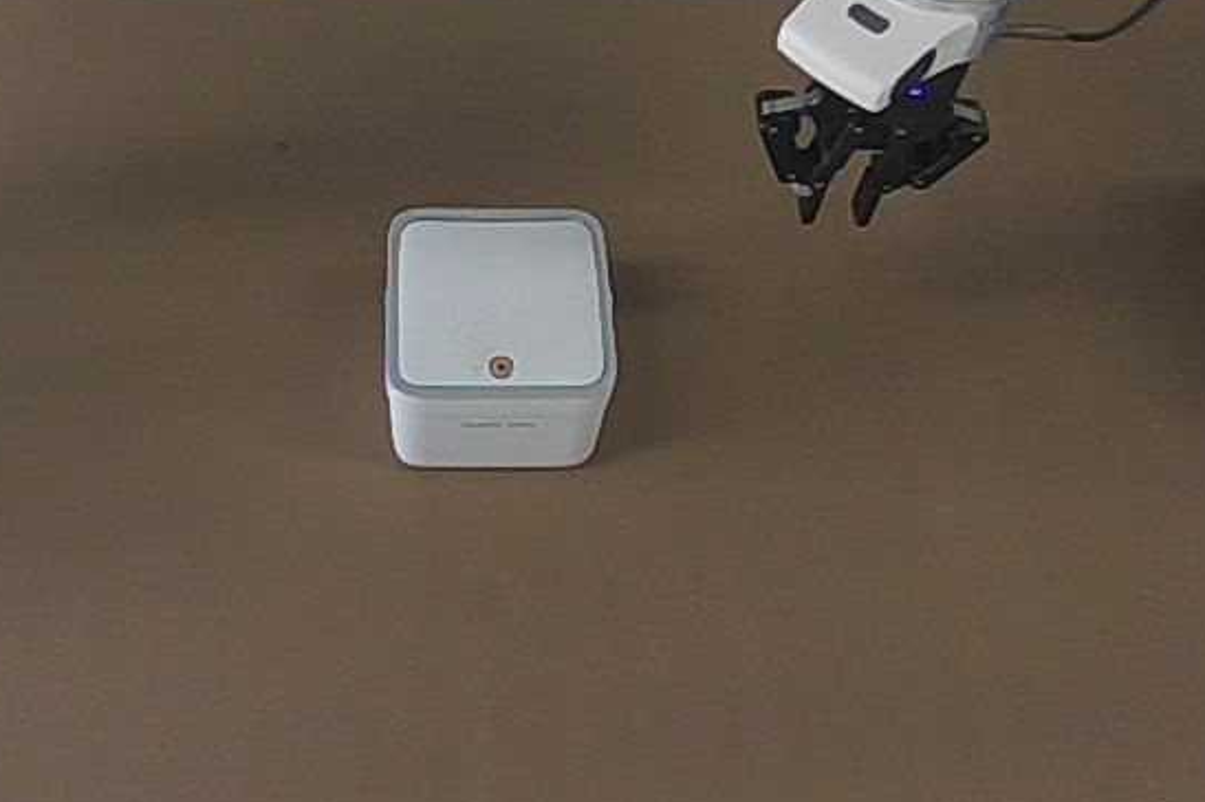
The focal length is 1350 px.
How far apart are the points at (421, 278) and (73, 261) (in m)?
0.32
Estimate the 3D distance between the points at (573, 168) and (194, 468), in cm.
39.2
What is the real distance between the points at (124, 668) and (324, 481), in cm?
17.9
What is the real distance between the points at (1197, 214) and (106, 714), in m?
0.92
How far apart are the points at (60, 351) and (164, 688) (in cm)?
27.4
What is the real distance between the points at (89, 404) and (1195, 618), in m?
0.78
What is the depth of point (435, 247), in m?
0.92
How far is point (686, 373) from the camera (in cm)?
101.1
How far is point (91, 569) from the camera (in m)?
0.91
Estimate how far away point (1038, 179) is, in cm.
111.6
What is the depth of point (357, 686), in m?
0.87
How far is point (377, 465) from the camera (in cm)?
95.6
